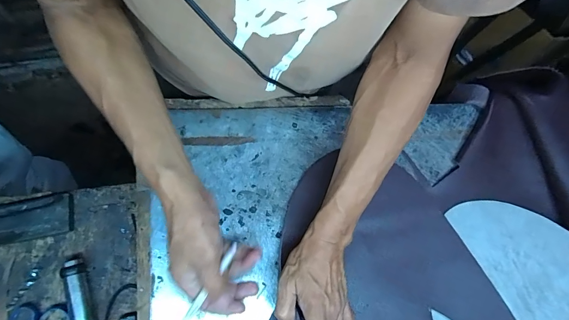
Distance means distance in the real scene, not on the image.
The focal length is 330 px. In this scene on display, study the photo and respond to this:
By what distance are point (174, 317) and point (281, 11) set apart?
35.8 centimetres

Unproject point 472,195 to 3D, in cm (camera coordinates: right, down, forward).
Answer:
(27.4, 5.3, 48.8)

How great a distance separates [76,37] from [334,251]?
0.356 meters

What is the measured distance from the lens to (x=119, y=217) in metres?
0.430

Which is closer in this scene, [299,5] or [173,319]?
[299,5]

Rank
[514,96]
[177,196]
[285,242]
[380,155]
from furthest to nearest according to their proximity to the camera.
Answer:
[514,96], [285,242], [380,155], [177,196]

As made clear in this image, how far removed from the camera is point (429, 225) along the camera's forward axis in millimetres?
472

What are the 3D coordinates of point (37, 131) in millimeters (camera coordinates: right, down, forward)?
(-936, -108, 1192)

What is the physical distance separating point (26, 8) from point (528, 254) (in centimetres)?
194.5

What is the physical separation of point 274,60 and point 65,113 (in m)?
1.312

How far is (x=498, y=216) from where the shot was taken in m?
0.474

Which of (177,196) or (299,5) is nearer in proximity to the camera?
(299,5)

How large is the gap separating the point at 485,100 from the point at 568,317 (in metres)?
0.320

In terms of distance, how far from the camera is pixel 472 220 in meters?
0.477

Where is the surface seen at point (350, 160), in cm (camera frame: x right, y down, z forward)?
(7.5, 0.1, 37.8)

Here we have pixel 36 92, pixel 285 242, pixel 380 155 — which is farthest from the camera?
pixel 36 92

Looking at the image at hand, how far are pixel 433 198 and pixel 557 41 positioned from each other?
109.6 centimetres

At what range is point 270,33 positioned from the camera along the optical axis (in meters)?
0.308

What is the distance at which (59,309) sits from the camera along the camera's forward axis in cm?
38.5

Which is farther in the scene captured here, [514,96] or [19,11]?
[19,11]

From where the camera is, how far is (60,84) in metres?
1.377

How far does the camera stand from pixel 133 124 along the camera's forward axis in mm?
312

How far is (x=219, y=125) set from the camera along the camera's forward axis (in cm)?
45.7
